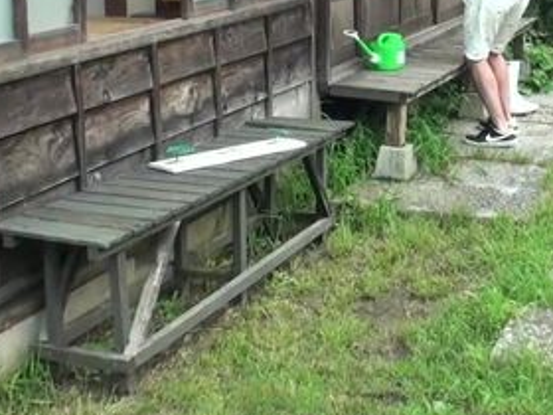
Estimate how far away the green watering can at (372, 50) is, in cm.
659.8
